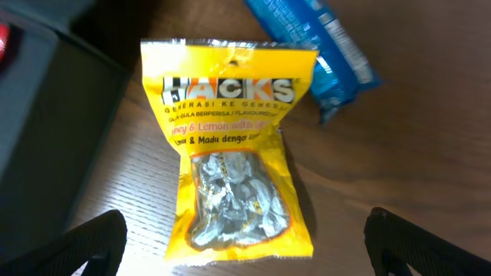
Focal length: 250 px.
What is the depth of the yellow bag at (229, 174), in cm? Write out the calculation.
True size ≈ 14.9 cm
Edges: (229, 41), (229, 260)
Apparent size = 260 - 41 = 219 px
Depth = focal length × true size / apparent size = 250 × 14.9 / 219 = 17.0 cm
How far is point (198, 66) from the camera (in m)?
0.163
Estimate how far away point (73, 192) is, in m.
0.186
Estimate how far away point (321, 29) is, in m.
0.159
